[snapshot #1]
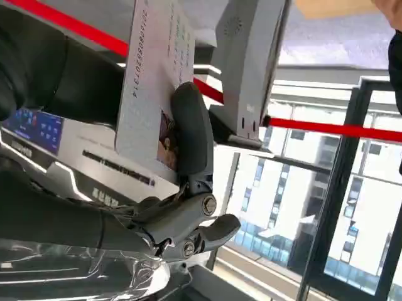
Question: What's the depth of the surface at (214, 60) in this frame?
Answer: 329 cm

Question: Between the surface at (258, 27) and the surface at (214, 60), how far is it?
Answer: 212 cm

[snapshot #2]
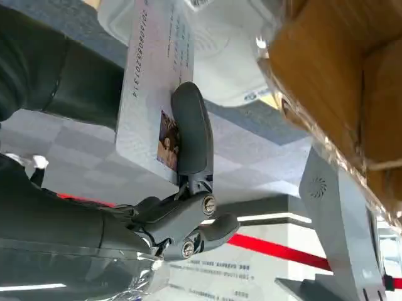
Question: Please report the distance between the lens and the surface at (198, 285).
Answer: 396 cm

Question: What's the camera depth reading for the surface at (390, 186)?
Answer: 12 cm

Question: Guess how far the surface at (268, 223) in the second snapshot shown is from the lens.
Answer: 336 cm

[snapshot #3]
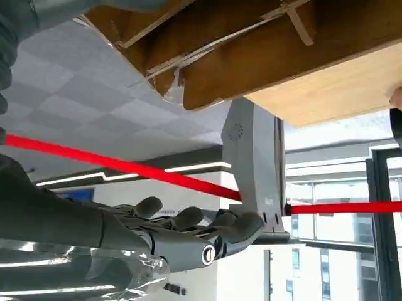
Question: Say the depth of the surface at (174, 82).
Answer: 22 cm

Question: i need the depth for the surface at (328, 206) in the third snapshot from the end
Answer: 318 cm

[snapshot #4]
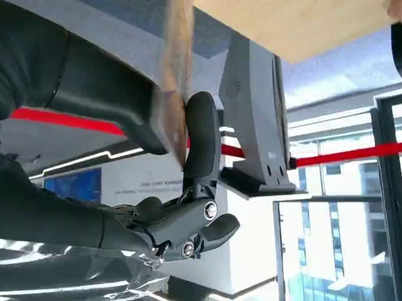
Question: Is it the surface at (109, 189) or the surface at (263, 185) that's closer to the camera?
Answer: the surface at (263, 185)

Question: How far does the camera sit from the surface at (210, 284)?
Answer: 337 cm

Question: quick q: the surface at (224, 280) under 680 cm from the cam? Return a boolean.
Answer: true

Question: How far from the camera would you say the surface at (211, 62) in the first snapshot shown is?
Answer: 331 cm

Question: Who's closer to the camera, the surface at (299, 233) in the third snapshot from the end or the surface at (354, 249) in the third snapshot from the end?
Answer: the surface at (354, 249) in the third snapshot from the end

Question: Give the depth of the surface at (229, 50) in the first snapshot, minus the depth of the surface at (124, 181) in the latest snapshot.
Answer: -376 cm

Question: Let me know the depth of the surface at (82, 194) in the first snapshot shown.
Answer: 459 cm

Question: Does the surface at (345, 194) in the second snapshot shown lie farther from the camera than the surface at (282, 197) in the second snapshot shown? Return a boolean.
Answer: false

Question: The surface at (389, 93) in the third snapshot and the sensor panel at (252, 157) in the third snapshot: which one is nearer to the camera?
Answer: the surface at (389, 93) in the third snapshot

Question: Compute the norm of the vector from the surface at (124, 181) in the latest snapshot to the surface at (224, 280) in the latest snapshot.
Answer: 265 cm

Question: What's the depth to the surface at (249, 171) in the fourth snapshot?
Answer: 125 cm

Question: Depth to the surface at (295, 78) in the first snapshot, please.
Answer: 333 cm

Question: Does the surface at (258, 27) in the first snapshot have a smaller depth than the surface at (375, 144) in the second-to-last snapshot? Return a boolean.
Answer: true

